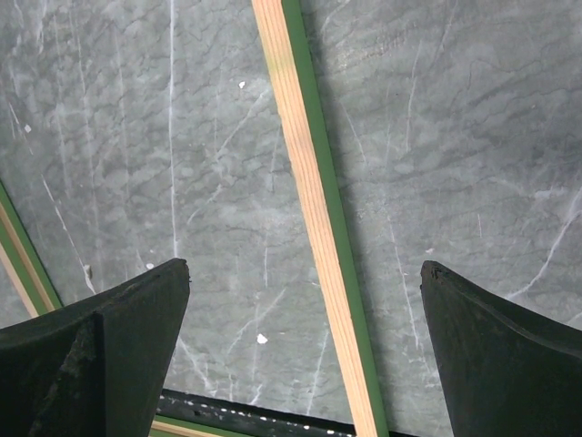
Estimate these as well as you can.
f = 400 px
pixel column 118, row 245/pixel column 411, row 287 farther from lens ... pixel column 118, row 245
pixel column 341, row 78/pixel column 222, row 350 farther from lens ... pixel column 222, row 350
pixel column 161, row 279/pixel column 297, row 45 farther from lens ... pixel column 297, row 45
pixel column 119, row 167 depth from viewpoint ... 29 cm
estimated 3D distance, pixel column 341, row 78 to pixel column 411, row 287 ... 12 cm
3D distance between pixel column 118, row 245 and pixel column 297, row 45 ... 23 cm
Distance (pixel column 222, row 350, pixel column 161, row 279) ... 22 cm
